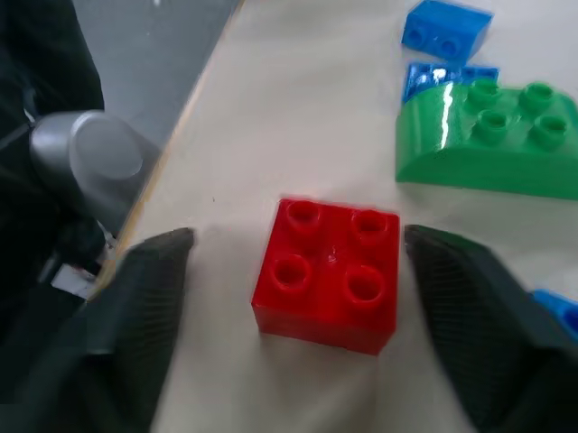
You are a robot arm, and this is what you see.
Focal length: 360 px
Question: How far off is the red block at pixel (329, 276) from whoever took this picture, in cm? Round it. Answer in JSON.
Answer: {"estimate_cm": 8}

Question: I'm wondering whether the red block at pixel (329, 276) is less wide than 7 centimeters. Answer in JSON.
Answer: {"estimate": true}

